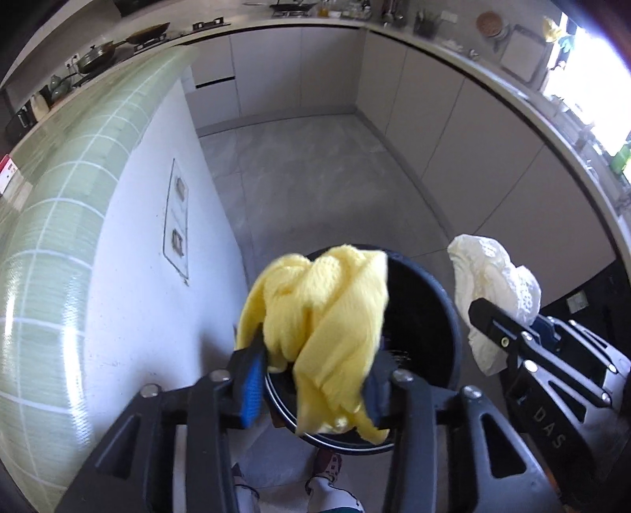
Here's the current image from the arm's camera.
Pixel <282, 123> is how far from the bunched yellow knitted cloth located at <327, 315>, in mm?
Answer: 1748
At what distance from the camera does the bunched yellow knitted cloth located at <327, 315> appear, in mm?
Answer: 87
how far between pixel <483, 139> and pixel <155, 301>
(Unit: mm)
Answer: 1078
Assess if pixel <155, 301> is at a larger distance from the camera than pixel <503, 218>.
Answer: nope
